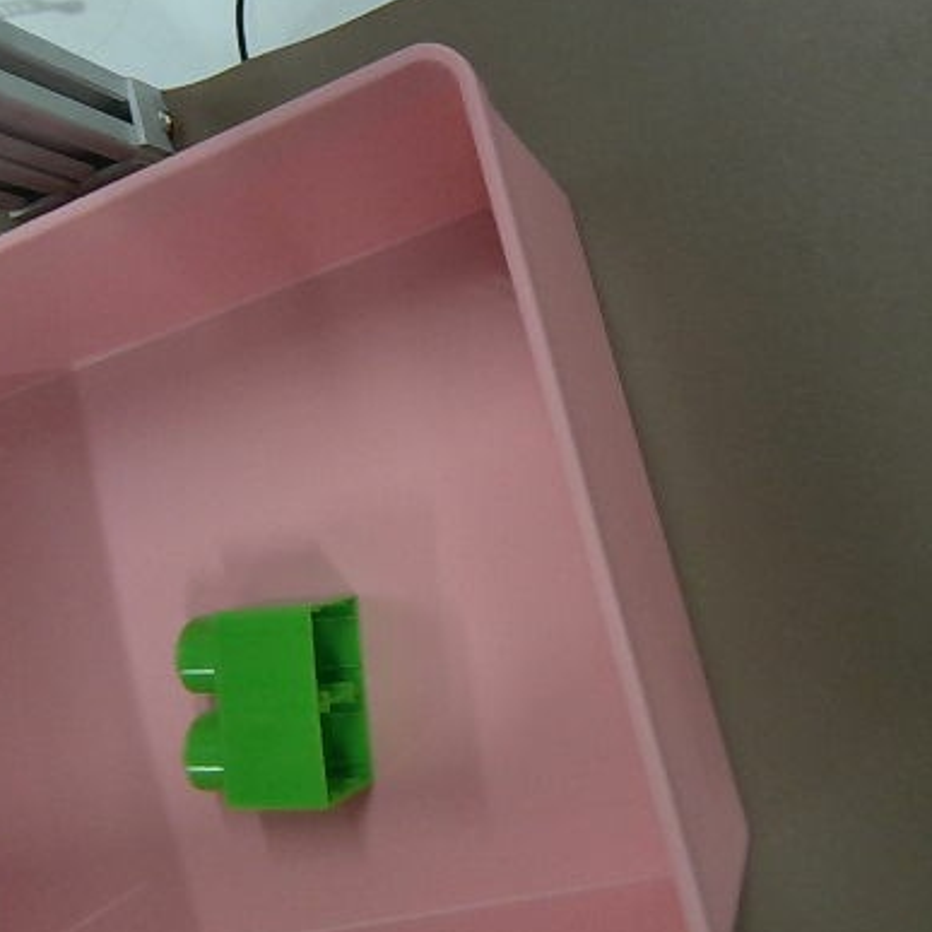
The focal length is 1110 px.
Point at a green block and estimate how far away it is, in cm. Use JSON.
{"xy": [280, 745], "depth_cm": 35.4}
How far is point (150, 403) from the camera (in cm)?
41.7
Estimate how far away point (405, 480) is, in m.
0.379
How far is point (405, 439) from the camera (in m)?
0.380
